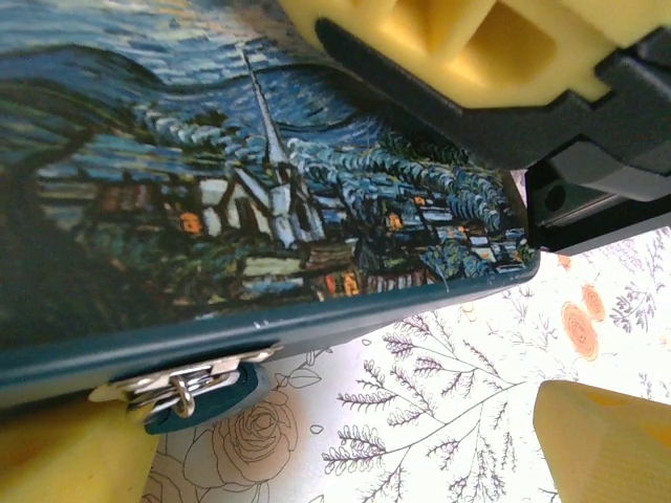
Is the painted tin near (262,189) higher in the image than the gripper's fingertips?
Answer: yes
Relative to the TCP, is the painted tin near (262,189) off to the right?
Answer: no
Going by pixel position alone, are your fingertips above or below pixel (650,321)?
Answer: below
